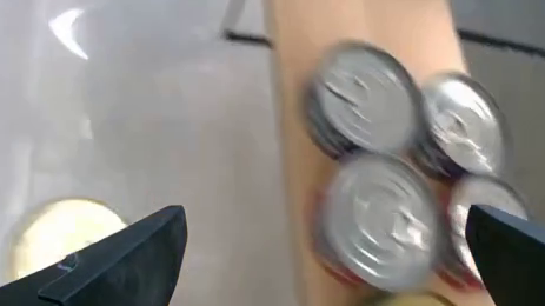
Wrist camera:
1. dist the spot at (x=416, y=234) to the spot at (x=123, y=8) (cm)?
38.1
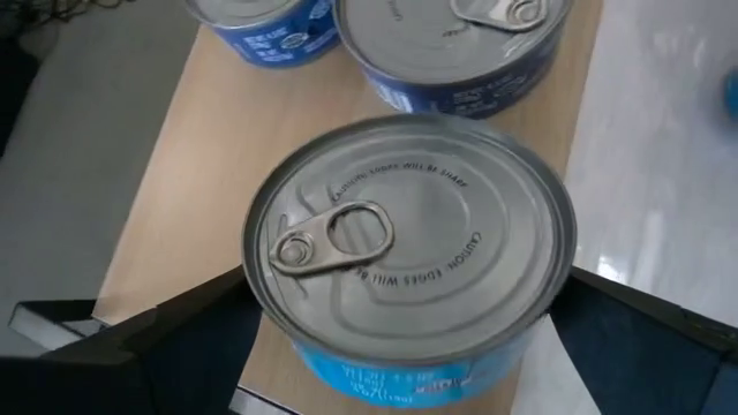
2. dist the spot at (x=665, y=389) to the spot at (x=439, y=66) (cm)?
10.5
